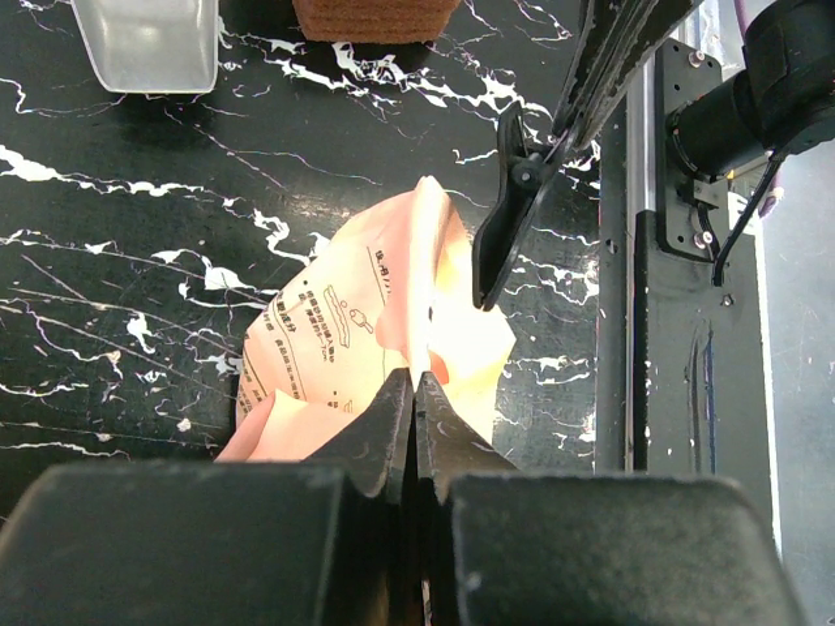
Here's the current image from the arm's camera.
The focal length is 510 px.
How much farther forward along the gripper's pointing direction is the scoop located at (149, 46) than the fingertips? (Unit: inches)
approximately 8.5in
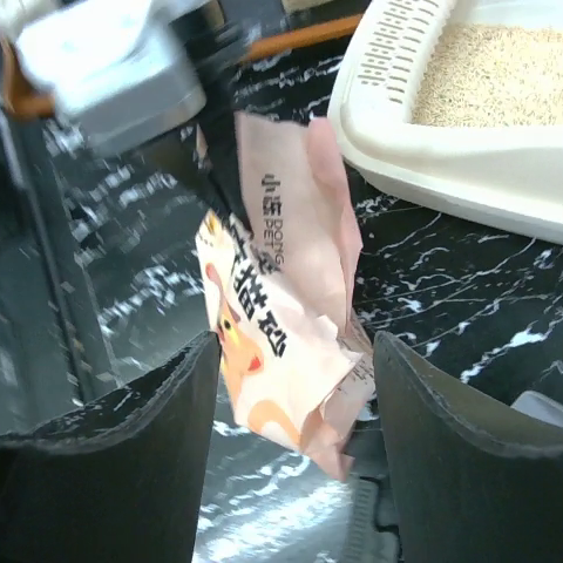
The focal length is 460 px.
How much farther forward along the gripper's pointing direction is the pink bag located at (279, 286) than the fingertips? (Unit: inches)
approximately 3.6in
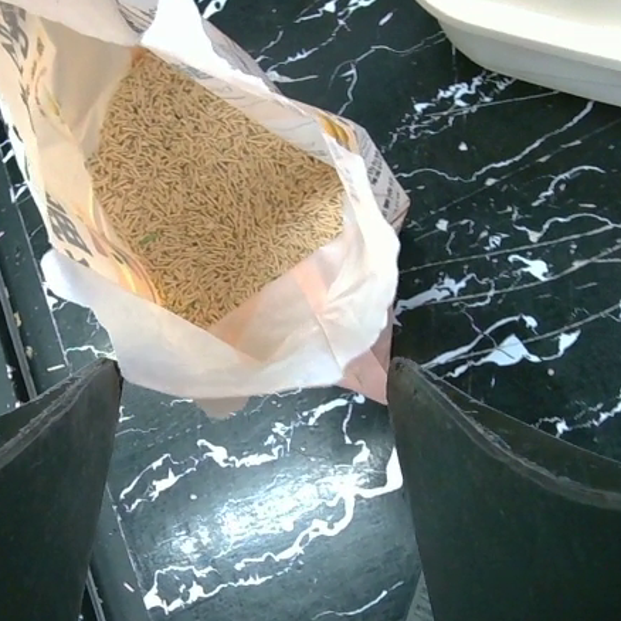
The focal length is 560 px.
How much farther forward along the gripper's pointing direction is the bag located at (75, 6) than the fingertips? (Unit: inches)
approximately 2.2in
